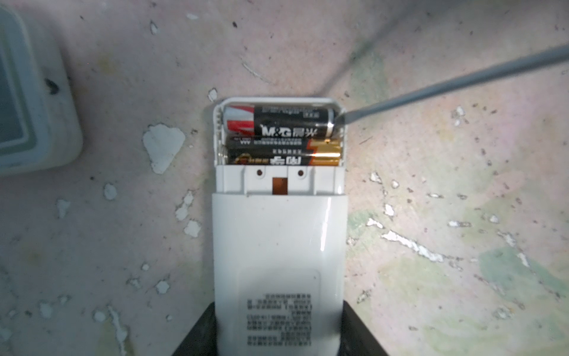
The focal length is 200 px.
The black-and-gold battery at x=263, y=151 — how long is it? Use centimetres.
Approximately 5.0 cm
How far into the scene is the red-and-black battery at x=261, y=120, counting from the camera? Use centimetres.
Approximately 8.3 cm
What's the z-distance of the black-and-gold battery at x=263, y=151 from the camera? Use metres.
Approximately 0.085 m
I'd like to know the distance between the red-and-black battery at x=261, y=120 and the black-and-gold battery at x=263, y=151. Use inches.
Approximately 0.5 in
